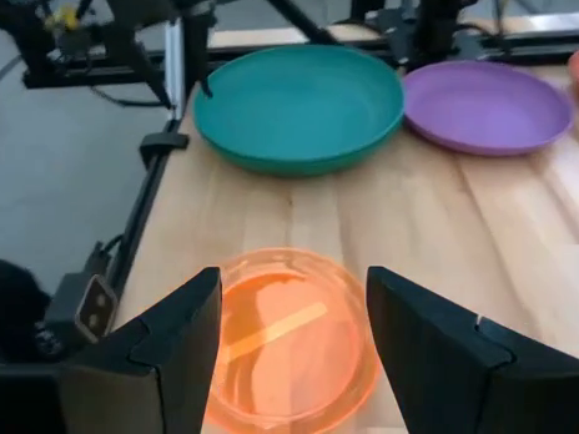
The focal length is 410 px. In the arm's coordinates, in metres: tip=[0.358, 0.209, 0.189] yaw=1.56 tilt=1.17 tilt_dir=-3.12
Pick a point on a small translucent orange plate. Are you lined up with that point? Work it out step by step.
Small translucent orange plate: pixel (293, 379)
Going straight down, the gripper lands: below the image
Error right in the image ≈ -0.008 m
Error up in the image ≈ 0.062 m
Image right, in the arm's axes = (cos(yaw), sin(yaw)) = (cos(1.56), sin(1.56)) = (0.011, 1.000)
Image up, in the arm's axes = (-sin(yaw), cos(yaw)) = (-1.000, 0.011)
Move = error right * image right + error up * image up = -0.008 * (0.011, 1.000) + 0.062 * (-1.000, 0.011) = (-0.062, -0.007) m
Goal = tip + move = (0.358, 0.209) + (-0.062, -0.007) = (0.296, 0.202) m
Length of the move = sqrt((-0.062)^2 + (-0.007)^2) = 0.062 m
Lined up (within 0.02 m)? 0.062 >= 0.02, so no
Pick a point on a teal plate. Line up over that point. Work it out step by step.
Teal plate: pixel (302, 114)
Going straight down, the gripper lands: below the image
Error right in the image ≈ 0.022 m
Error up in the image ≈ 0.399 m
Image right, in the arm's axes = (cos(yaw), sin(yaw)) = (cos(1.56), sin(1.56)) = (0.011, 1.000)
Image up, in the arm's axes = (-sin(yaw), cos(yaw)) = (-1.000, 0.011)
Move = error right * image right + error up * image up = 0.022 * (0.011, 1.000) + 0.399 * (-1.000, 0.011) = (-0.399, 0.026) m
Goal = tip + move = (0.358, 0.209) + (-0.399, 0.026) = (-0.041, 0.235) m
Length of the move = sqrt((-0.399)^2 + 0.026^2) = 0.400 m
Lined up to begin with (within 0.02 m)? 0.400 >= 0.02, so no
